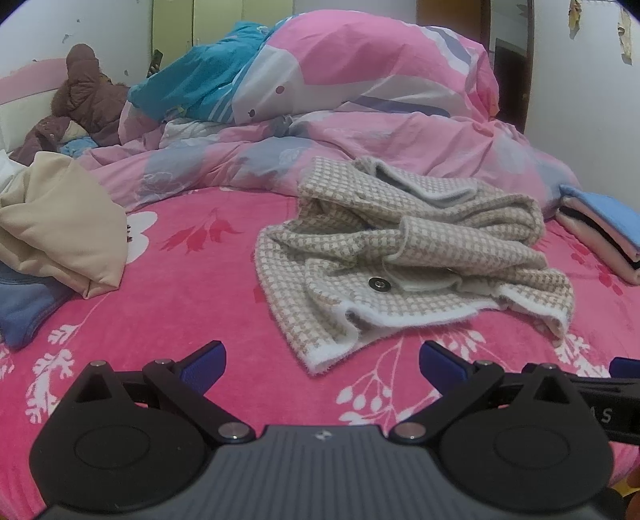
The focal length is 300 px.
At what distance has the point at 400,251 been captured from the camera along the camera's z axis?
1.046ft

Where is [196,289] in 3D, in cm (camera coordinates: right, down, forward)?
(-15.9, 2.4, 35.2)

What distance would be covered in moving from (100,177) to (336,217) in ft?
1.754

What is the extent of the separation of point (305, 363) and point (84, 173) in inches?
20.62

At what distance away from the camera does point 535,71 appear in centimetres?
133.0

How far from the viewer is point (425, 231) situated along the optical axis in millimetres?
315

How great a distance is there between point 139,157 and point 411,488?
75.0cm

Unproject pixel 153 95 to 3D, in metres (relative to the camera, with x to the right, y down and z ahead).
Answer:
(-0.468, -0.485, 0.619)

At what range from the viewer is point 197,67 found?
58.7 cm

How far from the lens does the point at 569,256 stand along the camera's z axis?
1.506ft

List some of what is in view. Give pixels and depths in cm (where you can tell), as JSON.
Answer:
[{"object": "cream garment", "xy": [60, 228]}, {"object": "rumpled duvet", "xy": [360, 112], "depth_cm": 63.6}]

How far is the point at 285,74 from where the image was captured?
59.6 cm

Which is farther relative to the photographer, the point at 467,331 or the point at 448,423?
the point at 467,331

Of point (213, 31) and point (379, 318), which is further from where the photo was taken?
point (213, 31)

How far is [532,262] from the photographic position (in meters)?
0.340

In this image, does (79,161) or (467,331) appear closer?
(467,331)

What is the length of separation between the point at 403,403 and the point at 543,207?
0.611 m

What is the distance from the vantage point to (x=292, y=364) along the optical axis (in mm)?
265
